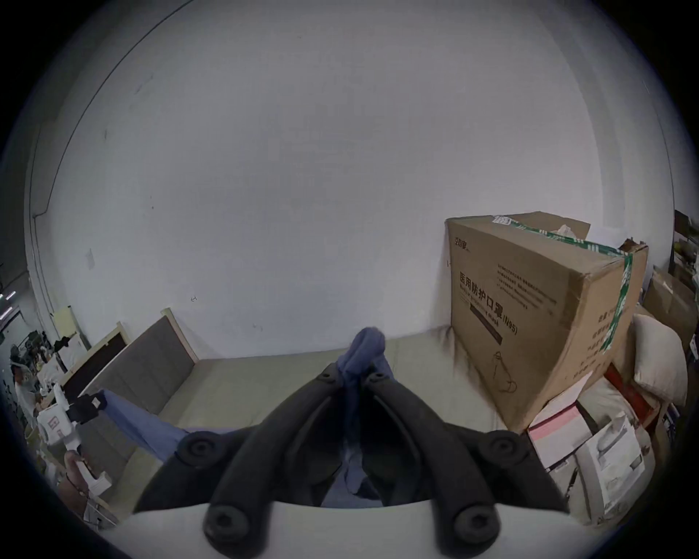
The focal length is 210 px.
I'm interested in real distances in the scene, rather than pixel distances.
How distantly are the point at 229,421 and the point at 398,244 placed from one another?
0.973 m

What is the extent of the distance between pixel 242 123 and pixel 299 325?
0.911 meters

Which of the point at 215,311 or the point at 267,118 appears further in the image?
the point at 215,311

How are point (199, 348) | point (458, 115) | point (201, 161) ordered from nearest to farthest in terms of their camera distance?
point (458, 115) → point (201, 161) → point (199, 348)

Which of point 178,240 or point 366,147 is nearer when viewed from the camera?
point 366,147

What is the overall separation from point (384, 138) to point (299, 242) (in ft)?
1.661

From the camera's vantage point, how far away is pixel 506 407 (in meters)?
0.409

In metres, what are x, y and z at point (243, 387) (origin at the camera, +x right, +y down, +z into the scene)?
(-0.480, 0.490, 0.779)

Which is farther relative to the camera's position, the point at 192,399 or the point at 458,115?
the point at 192,399

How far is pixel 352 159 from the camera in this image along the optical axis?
26.14 inches

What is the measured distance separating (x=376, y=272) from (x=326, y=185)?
38.6cm

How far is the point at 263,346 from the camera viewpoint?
38.43 inches

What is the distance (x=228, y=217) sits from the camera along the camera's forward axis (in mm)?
746

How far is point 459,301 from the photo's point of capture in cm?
76.9

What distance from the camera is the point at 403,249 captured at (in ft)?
2.576

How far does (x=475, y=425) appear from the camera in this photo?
0.432 meters

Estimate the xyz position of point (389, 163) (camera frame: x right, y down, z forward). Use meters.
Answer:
(0.145, -0.420, 0.664)

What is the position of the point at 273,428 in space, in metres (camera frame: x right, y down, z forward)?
(-0.026, 0.050, 0.055)

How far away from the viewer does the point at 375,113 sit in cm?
58.8

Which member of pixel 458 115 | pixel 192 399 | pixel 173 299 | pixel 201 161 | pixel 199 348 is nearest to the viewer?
pixel 458 115

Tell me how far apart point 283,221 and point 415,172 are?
1.751 feet

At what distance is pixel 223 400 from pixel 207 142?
1.129m

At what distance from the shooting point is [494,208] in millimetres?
694
